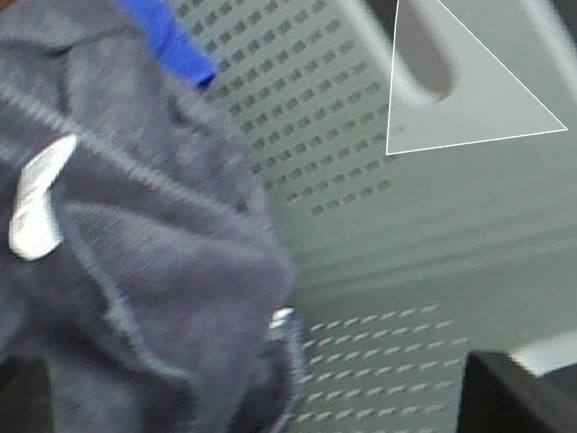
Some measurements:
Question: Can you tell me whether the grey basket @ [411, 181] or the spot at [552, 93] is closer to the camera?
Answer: spot at [552, 93]

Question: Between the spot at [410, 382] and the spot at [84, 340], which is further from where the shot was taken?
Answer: spot at [410, 382]

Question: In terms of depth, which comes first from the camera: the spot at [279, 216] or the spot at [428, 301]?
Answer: spot at [428, 301]

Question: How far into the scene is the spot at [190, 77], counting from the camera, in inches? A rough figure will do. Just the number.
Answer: 14

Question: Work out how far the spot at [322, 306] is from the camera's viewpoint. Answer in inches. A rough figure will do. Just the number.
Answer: 14

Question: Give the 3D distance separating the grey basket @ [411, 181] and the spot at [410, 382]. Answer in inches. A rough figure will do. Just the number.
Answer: 4

